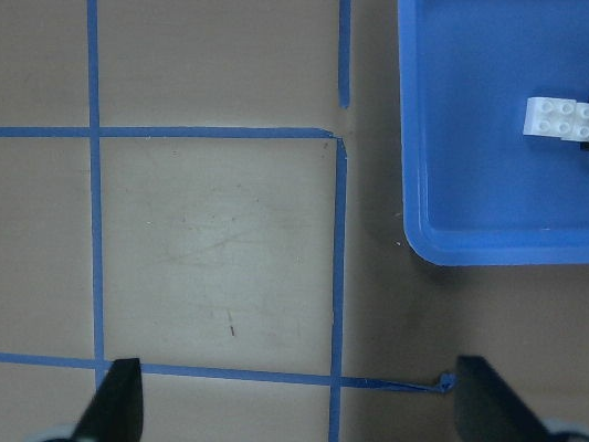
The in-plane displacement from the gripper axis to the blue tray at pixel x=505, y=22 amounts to 8 inches right and 6 inches up.
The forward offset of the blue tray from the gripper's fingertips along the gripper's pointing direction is 12 inches.
